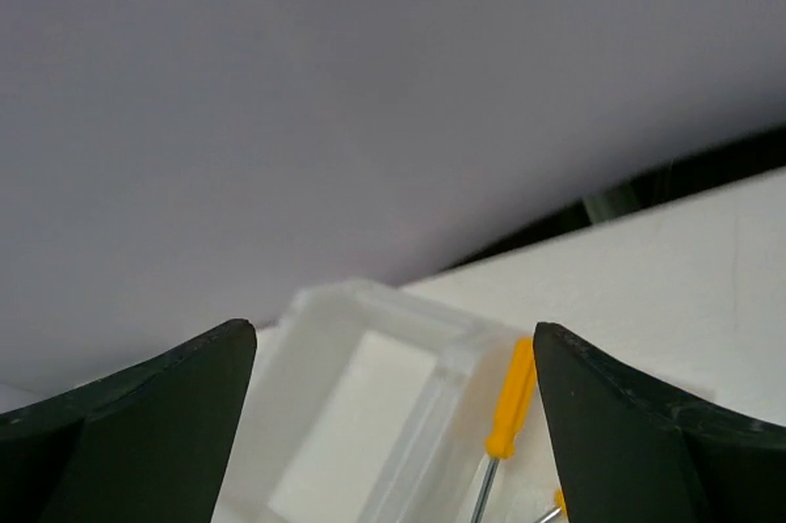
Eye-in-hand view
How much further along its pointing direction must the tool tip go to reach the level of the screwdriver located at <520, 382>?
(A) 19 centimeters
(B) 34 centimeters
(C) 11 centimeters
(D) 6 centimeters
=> (D)
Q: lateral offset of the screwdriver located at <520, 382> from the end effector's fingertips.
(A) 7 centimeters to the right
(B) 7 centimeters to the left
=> (A)
